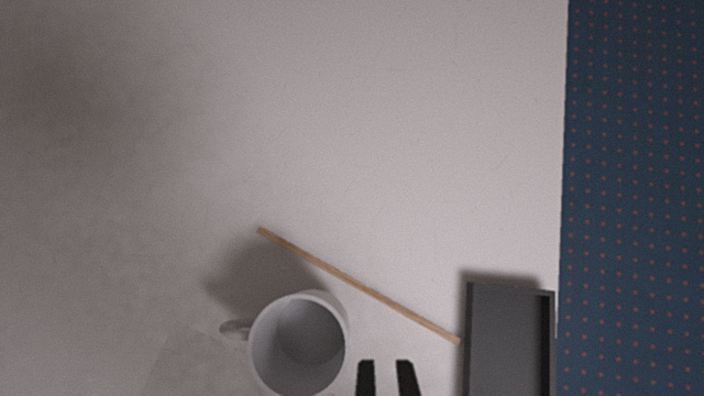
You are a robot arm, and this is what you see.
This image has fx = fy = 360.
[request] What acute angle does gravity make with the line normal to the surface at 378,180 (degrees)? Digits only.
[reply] 0
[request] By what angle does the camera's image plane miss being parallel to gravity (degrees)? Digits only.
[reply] 80
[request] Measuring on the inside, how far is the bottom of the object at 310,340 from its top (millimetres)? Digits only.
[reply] 93
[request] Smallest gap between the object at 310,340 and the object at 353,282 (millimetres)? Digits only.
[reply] 20
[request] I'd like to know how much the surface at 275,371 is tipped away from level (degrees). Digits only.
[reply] 89
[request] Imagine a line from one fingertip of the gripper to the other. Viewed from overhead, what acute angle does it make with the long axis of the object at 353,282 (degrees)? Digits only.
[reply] 29
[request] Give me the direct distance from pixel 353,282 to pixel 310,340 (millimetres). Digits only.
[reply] 81
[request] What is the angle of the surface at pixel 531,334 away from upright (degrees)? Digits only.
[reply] 90
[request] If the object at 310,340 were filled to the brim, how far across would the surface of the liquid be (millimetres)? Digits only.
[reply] 84
